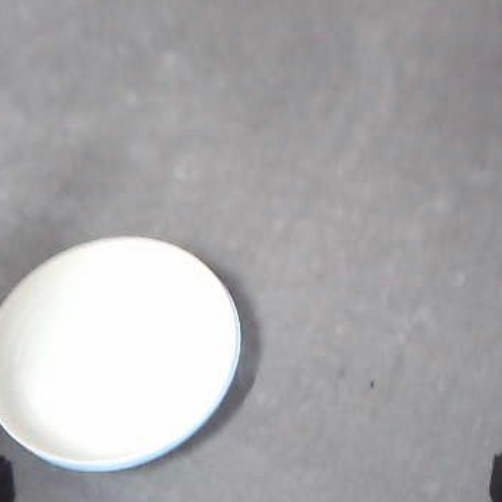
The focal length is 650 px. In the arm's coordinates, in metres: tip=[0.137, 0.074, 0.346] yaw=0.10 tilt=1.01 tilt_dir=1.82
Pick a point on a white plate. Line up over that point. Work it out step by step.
White plate: pixel (113, 346)
Going straight down, the gripper lands: below the image
Gap right in the image: about -0.185 m
Gap up in the image: about 0.247 m
Image right, in the arm's axes = (cos(yaw), sin(yaw)) = (cos(0.10), sin(0.10)) = (0.995, 0.100)
Image up, in the arm's axes = (-sin(yaw), cos(yaw)) = (-0.100, 0.995)
Move = gap right * image right + gap up * image up = -0.185 * (0.995, 0.100) + 0.247 * (-0.100, 0.995) = (-0.209, 0.227) m
Goal = tip + move = (0.137, 0.074) + (-0.209, 0.227) = (-0.072, 0.301) m
Length of the move = sqrt((-0.209)^2 + 0.227^2) = 0.309 m
Already lined up (within 0.02 m)? 0.309 >= 0.02, so no
